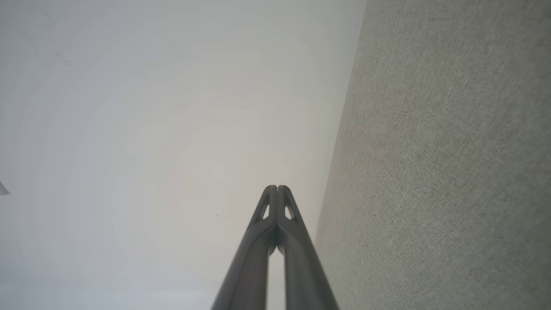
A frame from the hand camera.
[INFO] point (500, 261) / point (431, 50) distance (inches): 5.9
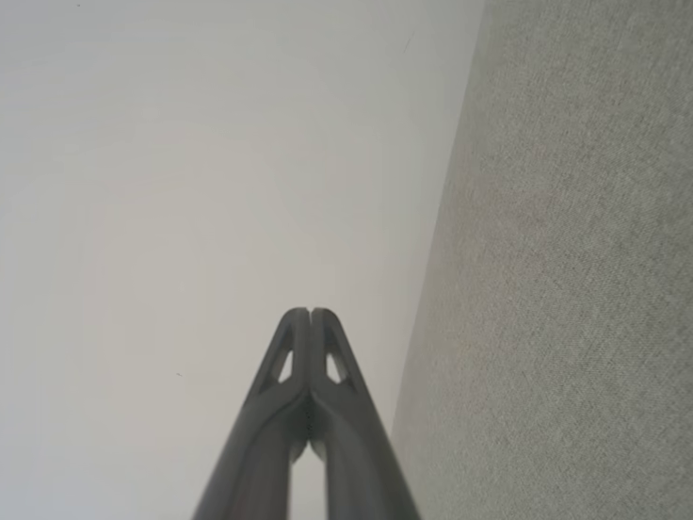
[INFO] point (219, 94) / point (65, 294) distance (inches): 12.4
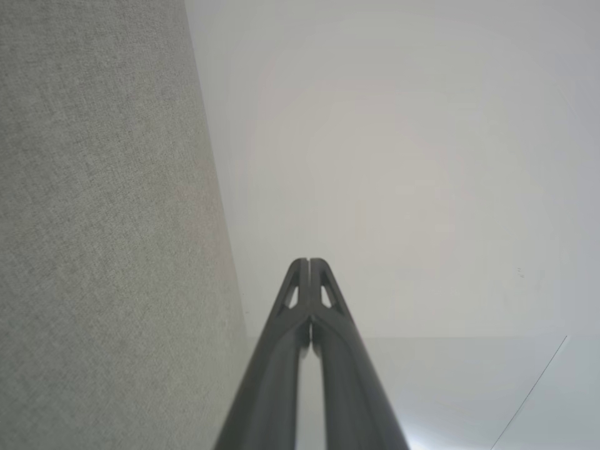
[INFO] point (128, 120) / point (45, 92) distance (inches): 2.6
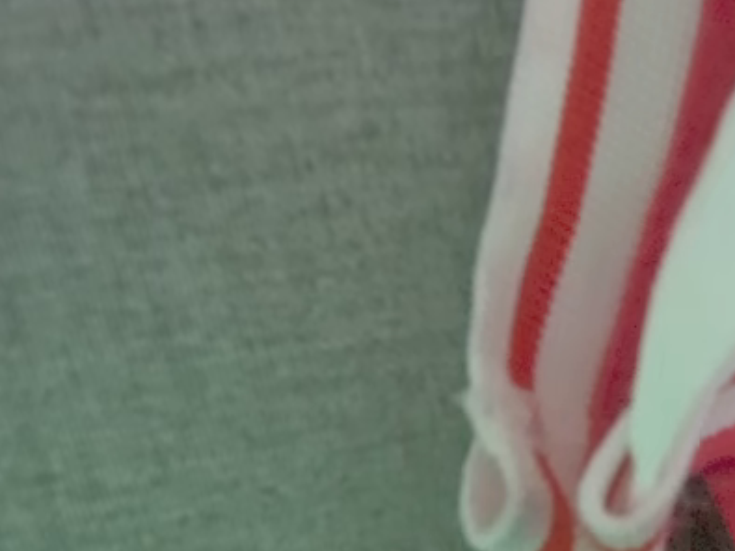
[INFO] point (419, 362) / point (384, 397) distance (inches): 0.2
